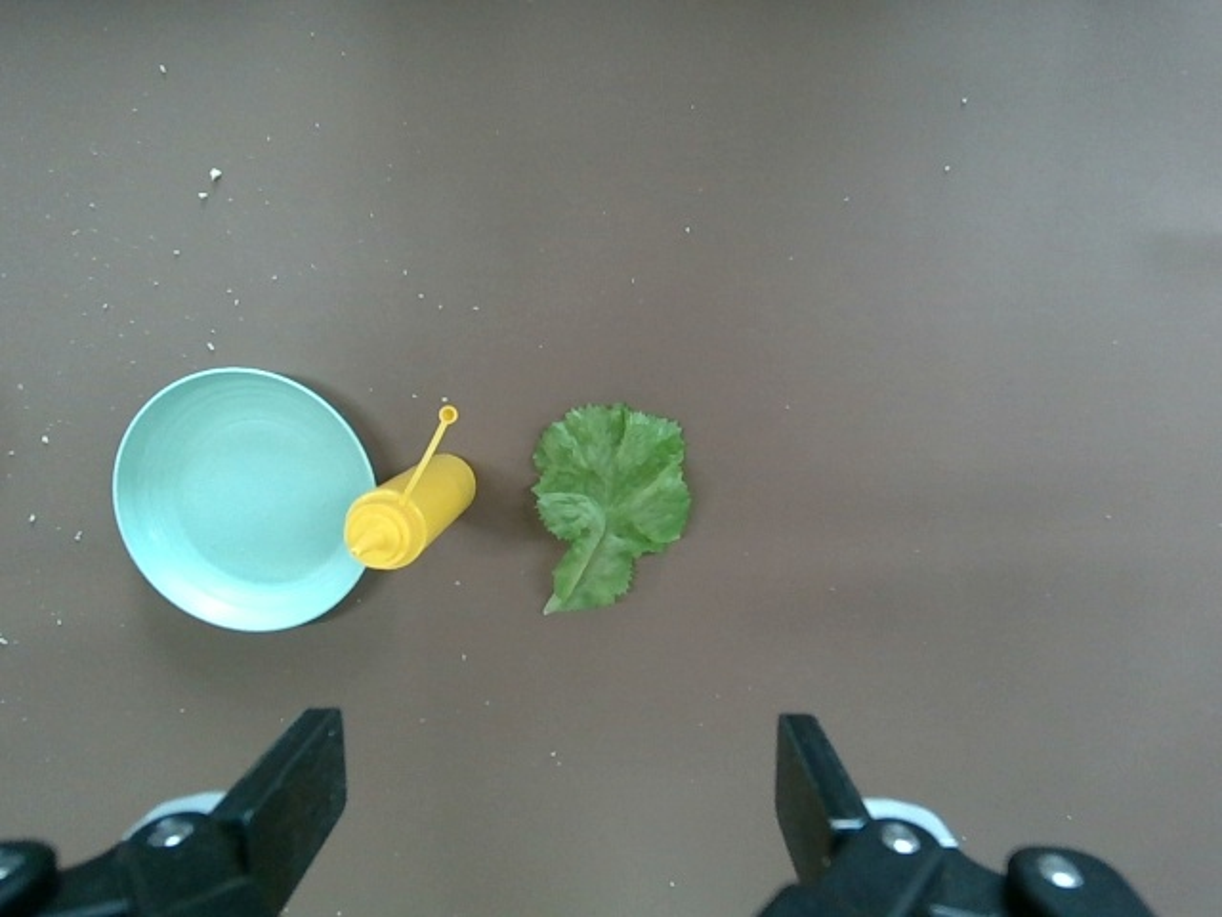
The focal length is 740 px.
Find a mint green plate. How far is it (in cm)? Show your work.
Position in the image: (239, 497)
Endpoints: (224, 627), (258, 371)
Size in pixels = √((258 − 224)² + (627 − 371)²) = 258 px
Real size ≈ 19.6 cm
Distance from the camera = focal length × real size ÷ size in pixels = 740 × 19.6 ÷ 258 = 56.2 cm
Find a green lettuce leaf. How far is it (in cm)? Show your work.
Position in the image: (611, 497)
Endpoints: (601, 405), (622, 595)
Size in pixels = √((622 − 601)² + (595 − 405)²) = 191 px
Real size ≈ 14.5 cm
Distance from the camera = focal length × real size ÷ size in pixels = 740 × 14.5 ÷ 191 = 56.2 cm
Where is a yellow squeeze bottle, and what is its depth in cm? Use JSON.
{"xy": [411, 512], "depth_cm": 41.8}
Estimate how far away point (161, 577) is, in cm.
55.3
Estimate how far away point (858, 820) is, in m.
0.113
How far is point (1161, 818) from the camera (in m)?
0.591
